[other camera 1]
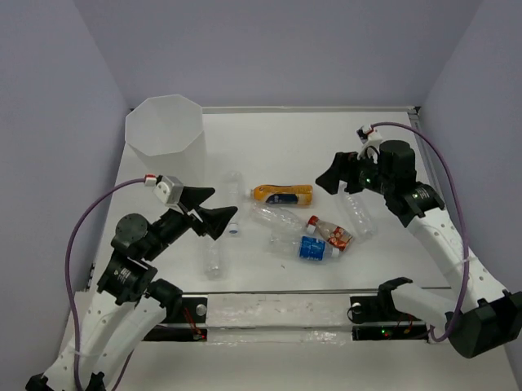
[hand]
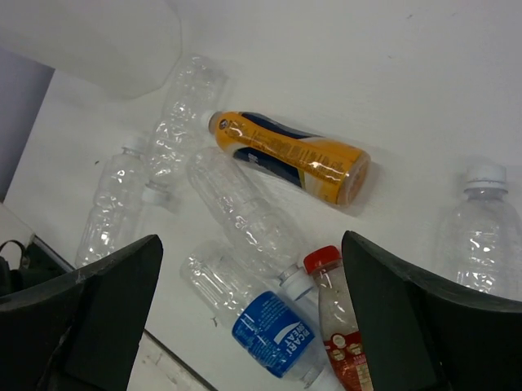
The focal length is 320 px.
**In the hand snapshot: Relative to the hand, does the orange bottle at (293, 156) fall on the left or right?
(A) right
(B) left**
A

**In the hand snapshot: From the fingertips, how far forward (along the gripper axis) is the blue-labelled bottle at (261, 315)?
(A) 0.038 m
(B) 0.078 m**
A

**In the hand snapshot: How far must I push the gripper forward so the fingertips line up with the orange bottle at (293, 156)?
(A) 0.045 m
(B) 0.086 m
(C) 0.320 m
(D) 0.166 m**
D

